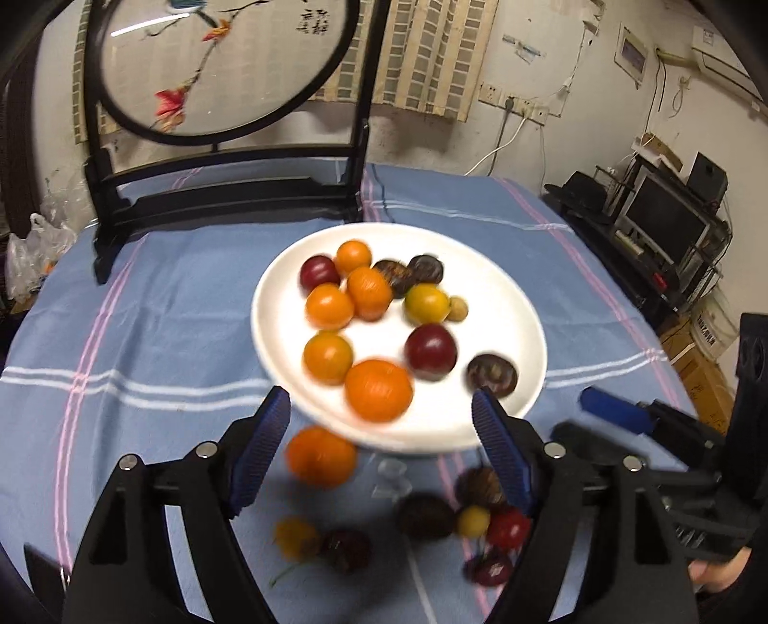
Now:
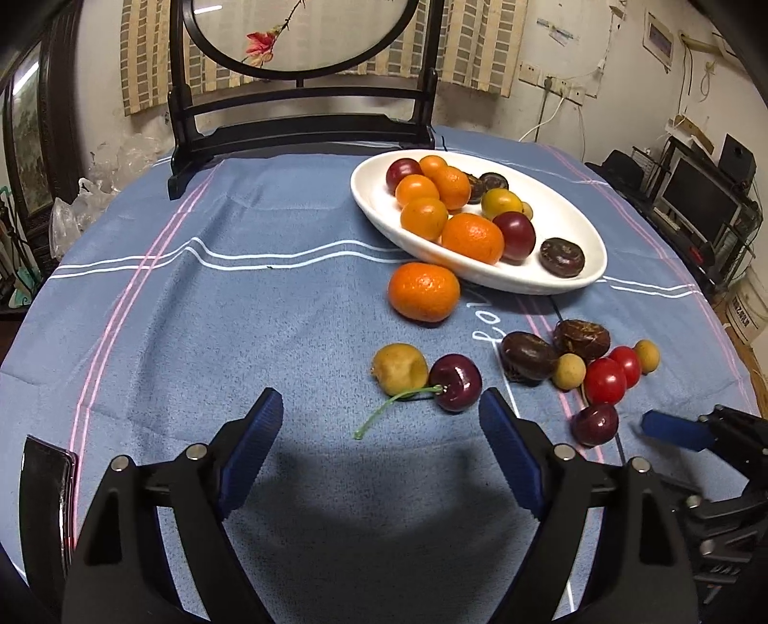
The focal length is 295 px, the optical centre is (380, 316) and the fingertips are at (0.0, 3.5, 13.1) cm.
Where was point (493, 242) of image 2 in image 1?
[398, 398]
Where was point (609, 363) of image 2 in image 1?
[516, 514]
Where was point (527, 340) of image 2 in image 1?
[421, 510]
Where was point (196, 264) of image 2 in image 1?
[117, 403]
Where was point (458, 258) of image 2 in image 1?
[358, 425]
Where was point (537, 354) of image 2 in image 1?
[430, 525]
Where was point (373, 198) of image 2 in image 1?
[277, 318]
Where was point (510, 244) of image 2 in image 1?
[427, 364]
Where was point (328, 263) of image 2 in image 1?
[232, 411]
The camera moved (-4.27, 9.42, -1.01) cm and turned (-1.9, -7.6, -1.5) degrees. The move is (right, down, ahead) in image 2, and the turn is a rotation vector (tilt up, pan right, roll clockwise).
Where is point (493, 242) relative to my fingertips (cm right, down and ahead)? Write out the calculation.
Same point in image 1: (398, 398)
Lens distortion: small
Without the rotation = (398, 398) rotated by (1.9, 7.6, 1.5) degrees = (435, 390)
Shift in y = 390 - 242 = 148 px
Pixels from centre = 390 - 316 = 74 px
Depth = (focal length * move down - pixels from centre * move ahead) / shift = (295 * 9.42 - 74 * (-1.01)) / 148 = (2778.9 - (-74.74)) / 148 = 2853.64 / 148 = 19.3 cm
Right of the camera ≈ 8.0 cm
Down from the camera ≈ -5.2 cm
Offset = (right, down, depth) - fingertips = (8.0, -5.2, 19.3) - (0.0, 3.5, 13.1) = (8.0, -8.7, 6.2) cm
Would closing now pinch that exact spot? no
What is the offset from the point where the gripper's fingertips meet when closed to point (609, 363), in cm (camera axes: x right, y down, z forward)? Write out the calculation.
Same point in image 1: (516, 514)
Lens distortion: too large to triangulate
Depth by eye ≈ 14.1 cm
Right of the camera ≈ 14.3 cm
Down from the camera ≈ 2.9 cm
Offset = (right, down, depth) - fingertips = (14.3, 2.9, 14.1) - (0.0, 3.5, 13.1) = (14.3, -0.6, 1.0) cm
Would closing now pinch that exact spot? no
